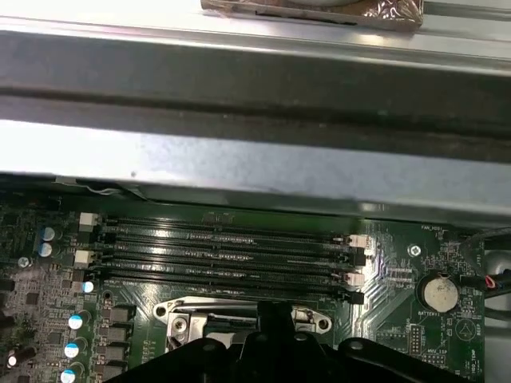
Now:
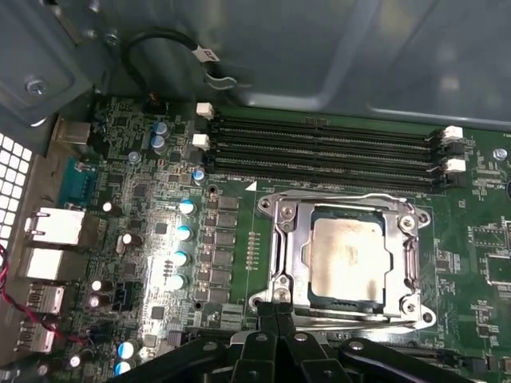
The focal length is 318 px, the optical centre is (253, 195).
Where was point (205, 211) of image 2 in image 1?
[100, 319]
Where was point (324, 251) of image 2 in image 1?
hidden
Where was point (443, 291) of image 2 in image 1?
out of view
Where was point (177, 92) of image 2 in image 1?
[66, 190]
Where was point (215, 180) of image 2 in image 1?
[110, 285]
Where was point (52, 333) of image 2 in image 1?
out of view
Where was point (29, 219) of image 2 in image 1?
out of view
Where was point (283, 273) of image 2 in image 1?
out of view
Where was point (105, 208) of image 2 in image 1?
out of view
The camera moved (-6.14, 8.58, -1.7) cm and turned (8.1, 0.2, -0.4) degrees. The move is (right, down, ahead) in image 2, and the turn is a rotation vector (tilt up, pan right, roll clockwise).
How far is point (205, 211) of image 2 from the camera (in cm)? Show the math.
Same point in image 1: (100, 319)
Lens distortion: small
Corrected for the turn = (100, 319) rotated by (-8.1, -0.2, 0.4) degrees = (87, 373)
Parallax in y = 373 − 211 = 162 px
Pixels from centre = 373 − 195 = 178 px
Depth = (focal length × move down − pixels from centre × move ahead) / parallax = (318 × 8.58 − 178 × (-1.7)) / 162 = (2728.44 − (-302.6)) / 162 = 3031.04 / 162 = 18.7 cm
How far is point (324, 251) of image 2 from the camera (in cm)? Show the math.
Same point in image 1: hidden, so can't triangulate
Estimated depth ≈ 17.4 cm
